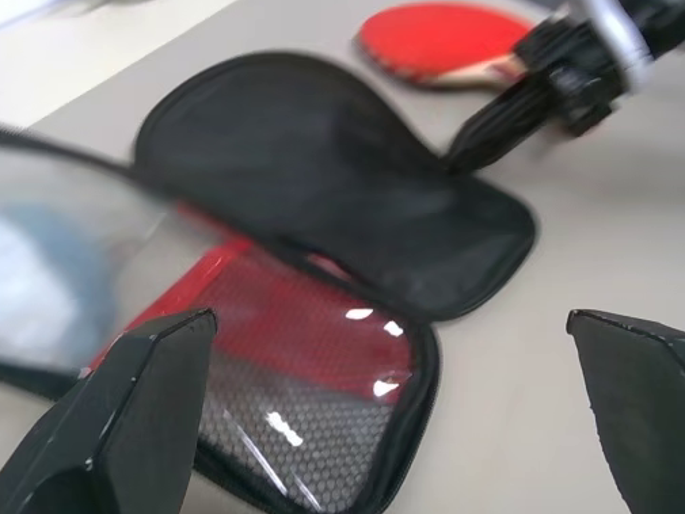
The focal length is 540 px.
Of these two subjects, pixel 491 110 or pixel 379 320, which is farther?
pixel 491 110

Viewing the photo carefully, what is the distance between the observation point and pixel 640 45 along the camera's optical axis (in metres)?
0.272

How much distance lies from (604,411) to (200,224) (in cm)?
25.3

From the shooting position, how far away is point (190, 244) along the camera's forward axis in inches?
11.74

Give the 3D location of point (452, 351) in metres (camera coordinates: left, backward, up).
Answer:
(-0.051, -0.246, -0.044)

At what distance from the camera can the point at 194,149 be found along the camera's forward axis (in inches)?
14.49

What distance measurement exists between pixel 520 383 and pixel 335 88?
277mm

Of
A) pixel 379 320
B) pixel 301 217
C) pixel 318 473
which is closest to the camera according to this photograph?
pixel 318 473

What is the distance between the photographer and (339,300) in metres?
0.254

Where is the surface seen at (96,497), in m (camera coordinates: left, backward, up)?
(0.028, -0.060, -0.027)

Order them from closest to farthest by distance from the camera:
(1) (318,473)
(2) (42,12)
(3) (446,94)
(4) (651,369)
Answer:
1. (4) (651,369)
2. (1) (318,473)
3. (3) (446,94)
4. (2) (42,12)

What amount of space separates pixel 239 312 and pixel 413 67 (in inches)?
11.29

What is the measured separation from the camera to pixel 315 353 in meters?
0.233

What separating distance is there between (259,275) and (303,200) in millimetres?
84

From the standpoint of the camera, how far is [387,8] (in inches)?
20.80

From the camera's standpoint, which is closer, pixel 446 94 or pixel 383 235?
pixel 383 235

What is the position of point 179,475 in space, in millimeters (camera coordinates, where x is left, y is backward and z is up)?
(25, -81, -33)

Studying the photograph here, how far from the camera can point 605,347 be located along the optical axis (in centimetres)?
9.1

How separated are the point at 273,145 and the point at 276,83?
0.087 m

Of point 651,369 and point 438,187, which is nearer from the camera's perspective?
point 651,369

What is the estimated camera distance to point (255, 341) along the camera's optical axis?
0.229 meters

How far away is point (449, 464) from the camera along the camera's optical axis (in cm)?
20.7
